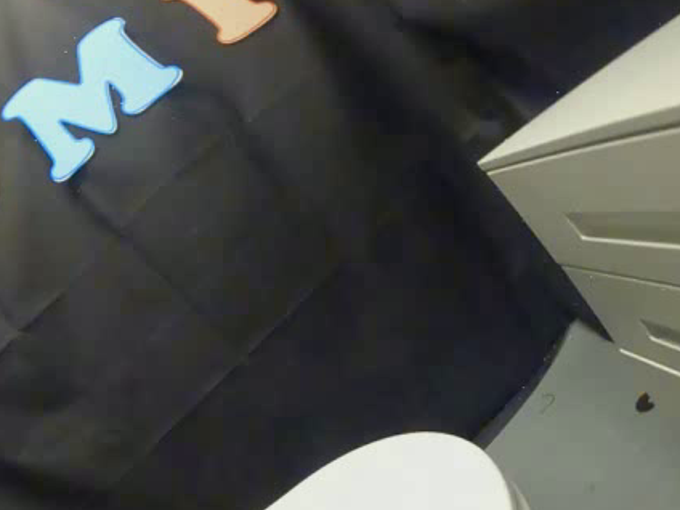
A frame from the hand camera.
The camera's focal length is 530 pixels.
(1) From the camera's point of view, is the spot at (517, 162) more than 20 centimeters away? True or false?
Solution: true
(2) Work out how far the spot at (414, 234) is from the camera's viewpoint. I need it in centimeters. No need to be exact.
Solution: about 119 centimeters
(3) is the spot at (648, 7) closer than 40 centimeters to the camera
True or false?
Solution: false
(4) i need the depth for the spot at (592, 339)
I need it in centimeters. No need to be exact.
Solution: about 120 centimeters
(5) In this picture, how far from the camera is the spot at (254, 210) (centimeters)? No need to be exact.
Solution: about 111 centimeters
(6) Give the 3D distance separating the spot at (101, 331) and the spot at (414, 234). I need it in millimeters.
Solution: about 726 millimeters
